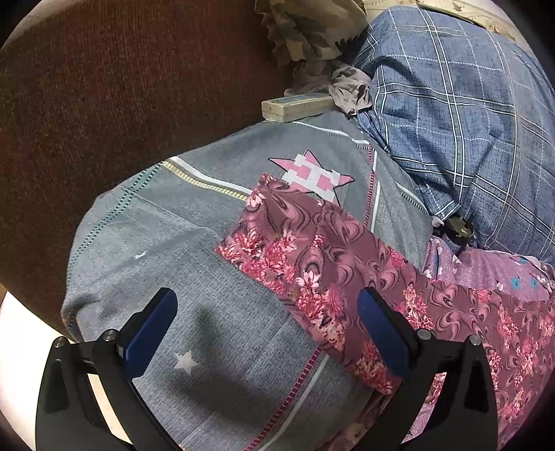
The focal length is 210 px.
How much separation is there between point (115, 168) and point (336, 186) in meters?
0.27

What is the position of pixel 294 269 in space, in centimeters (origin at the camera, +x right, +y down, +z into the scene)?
(1.9, 2.9, 14.0)

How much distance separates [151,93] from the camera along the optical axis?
0.21 meters

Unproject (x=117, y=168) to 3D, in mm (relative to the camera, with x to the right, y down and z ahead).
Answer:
(-192, -75, 218)

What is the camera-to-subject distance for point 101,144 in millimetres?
191

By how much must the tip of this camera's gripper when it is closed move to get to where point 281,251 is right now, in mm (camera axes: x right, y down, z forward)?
(10, -18, 12)

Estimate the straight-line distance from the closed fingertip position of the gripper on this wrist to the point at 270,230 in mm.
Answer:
36

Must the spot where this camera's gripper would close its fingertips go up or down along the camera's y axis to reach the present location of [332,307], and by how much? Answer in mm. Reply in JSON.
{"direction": "down", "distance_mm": 21}

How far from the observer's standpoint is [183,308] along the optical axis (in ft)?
0.42

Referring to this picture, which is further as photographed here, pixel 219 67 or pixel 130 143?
pixel 219 67

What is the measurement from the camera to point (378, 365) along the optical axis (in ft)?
0.39

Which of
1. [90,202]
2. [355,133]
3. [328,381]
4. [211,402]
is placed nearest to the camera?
[211,402]

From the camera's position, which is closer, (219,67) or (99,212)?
(99,212)

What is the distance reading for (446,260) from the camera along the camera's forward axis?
0.20m

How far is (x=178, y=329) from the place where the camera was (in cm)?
11.8

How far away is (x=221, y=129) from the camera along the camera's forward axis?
307 mm

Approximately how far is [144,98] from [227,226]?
0.688 ft

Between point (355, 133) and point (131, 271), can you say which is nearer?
point (131, 271)

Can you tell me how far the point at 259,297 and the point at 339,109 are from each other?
1.258 feet

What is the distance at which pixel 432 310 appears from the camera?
0.549 feet

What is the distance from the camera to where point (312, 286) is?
136mm

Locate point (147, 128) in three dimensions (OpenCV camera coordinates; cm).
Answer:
(-15.6, -12.8, 22.7)

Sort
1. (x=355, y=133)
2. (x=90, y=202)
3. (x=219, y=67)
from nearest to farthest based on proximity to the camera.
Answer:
1. (x=90, y=202)
2. (x=219, y=67)
3. (x=355, y=133)

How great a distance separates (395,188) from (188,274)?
26.4cm

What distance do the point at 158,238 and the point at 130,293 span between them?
5.0 centimetres

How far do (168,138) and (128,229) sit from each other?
0.16 meters

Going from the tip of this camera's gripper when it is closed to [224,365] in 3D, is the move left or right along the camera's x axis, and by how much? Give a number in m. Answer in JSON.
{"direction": "left", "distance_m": 0.026}
